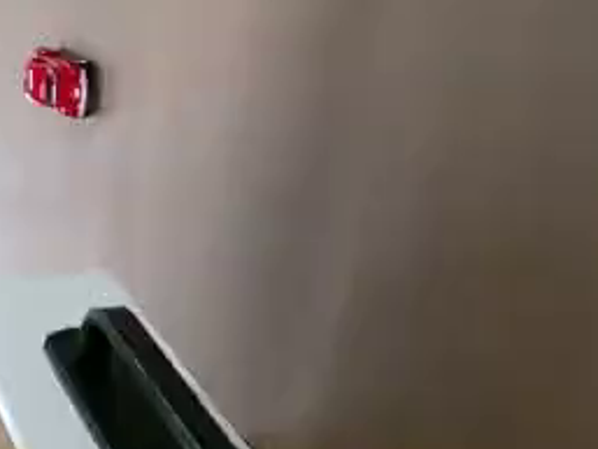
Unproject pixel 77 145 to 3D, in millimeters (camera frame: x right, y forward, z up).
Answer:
(-190, 755, 68)

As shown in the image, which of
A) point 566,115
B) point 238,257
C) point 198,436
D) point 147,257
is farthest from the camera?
point 147,257

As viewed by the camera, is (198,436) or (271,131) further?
(271,131)

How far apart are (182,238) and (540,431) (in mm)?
304

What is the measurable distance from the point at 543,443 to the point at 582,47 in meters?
0.151

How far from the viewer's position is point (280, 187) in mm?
504

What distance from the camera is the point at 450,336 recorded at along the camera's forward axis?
15.86 inches

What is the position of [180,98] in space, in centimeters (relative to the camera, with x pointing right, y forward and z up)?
(-8.0, 59.5, 8.4)

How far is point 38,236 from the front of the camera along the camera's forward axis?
2.822 ft

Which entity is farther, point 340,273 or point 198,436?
point 340,273

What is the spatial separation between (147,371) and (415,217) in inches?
6.40

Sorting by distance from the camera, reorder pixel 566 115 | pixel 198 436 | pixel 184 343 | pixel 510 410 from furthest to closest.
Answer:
pixel 184 343, pixel 510 410, pixel 566 115, pixel 198 436

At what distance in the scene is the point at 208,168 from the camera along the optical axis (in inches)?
22.48

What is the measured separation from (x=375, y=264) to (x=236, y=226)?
130mm

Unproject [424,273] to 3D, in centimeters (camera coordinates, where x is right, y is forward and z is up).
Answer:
(5.4, 41.2, -2.2)

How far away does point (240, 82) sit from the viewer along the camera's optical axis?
532 millimetres

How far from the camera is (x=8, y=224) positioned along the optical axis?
94.1 centimetres

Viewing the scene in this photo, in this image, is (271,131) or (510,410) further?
(271,131)

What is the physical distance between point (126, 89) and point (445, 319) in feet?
1.165

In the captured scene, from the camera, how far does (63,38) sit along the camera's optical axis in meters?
0.767

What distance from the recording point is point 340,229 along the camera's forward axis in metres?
0.462

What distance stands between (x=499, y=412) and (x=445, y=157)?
10.8 centimetres

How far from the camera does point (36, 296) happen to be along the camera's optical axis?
386 millimetres
